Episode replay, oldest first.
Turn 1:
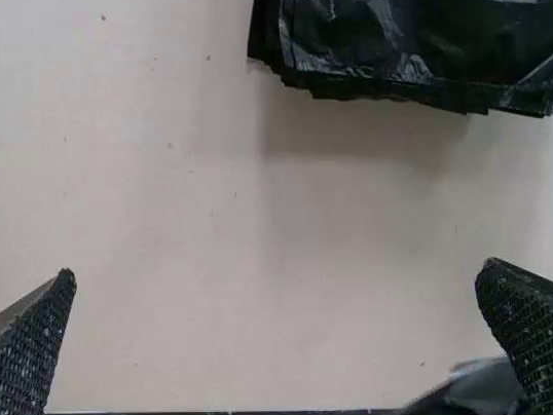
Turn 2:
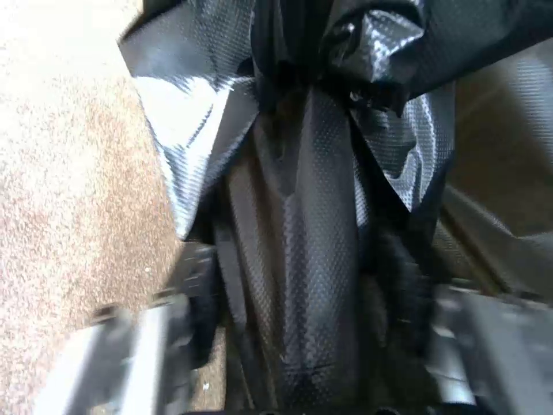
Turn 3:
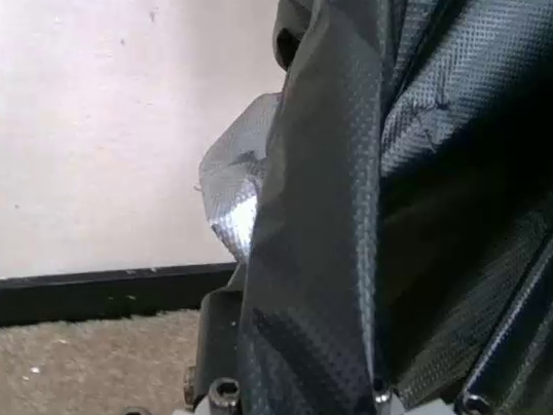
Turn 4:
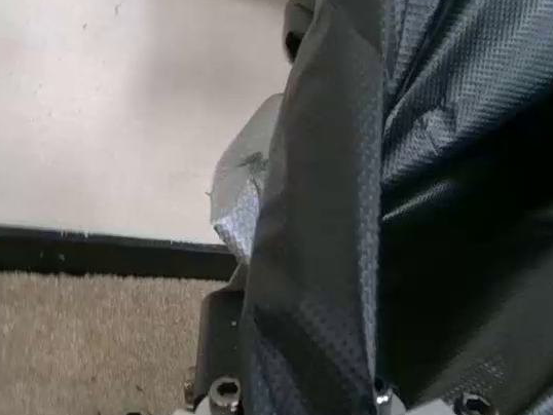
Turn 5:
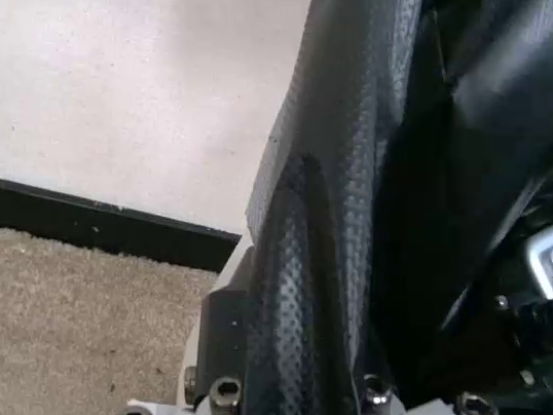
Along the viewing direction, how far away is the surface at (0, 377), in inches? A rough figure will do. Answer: 19 inches
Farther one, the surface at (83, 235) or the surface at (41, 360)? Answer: the surface at (83, 235)
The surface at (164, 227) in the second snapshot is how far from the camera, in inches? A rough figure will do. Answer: 13 inches
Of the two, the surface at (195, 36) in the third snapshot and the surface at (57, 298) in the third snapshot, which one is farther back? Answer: the surface at (57, 298) in the third snapshot
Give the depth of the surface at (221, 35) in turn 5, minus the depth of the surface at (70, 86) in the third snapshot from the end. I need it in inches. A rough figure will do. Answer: 3 inches
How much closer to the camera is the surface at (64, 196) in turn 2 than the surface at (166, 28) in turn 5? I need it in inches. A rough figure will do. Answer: 7 inches
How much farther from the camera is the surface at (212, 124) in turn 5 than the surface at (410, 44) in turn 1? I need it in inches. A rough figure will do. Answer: 3 inches
